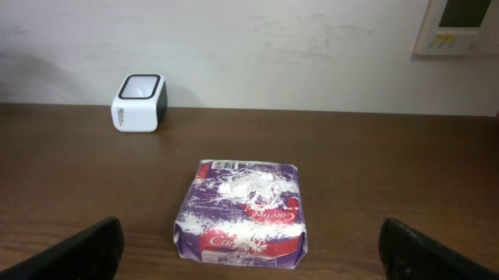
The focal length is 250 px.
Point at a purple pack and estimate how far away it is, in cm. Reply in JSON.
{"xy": [239, 226], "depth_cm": 24.0}
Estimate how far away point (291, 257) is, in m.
0.253
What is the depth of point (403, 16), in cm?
51.2
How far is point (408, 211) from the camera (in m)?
0.337
